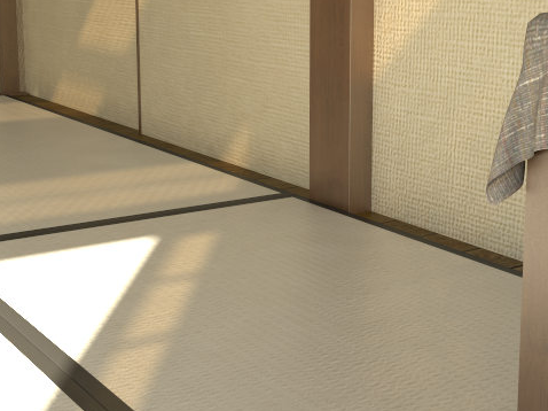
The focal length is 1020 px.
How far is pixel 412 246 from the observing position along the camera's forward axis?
2.37m

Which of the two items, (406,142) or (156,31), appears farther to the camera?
(156,31)

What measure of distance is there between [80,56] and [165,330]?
2.79 meters

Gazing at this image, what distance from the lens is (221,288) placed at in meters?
2.09

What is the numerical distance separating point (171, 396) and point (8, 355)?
34 cm

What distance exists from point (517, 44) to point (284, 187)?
3.34ft

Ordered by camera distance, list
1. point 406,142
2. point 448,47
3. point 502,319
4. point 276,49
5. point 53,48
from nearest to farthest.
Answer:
point 502,319
point 448,47
point 406,142
point 276,49
point 53,48

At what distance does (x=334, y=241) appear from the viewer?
7.91 ft

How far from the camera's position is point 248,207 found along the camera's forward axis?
2.75 metres

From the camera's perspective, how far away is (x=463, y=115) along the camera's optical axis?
2369 mm

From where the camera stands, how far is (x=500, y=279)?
211 centimetres

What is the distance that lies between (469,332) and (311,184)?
108cm

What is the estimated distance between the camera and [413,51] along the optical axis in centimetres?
250

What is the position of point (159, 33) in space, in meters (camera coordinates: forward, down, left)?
(3.71, -0.62, 0.41)

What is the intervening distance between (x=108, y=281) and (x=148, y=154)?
4.55ft

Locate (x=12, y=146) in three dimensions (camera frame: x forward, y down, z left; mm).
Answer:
(3643, -210, 907)

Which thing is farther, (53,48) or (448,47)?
(53,48)

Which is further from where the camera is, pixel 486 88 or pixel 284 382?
pixel 486 88

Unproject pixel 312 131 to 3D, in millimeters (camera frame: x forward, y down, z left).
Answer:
(2796, -204, -106)

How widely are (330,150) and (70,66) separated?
2157 mm

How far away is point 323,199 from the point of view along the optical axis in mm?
2790

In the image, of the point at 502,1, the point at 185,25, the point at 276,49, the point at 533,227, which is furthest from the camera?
the point at 185,25

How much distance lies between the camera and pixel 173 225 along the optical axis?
2.57 m
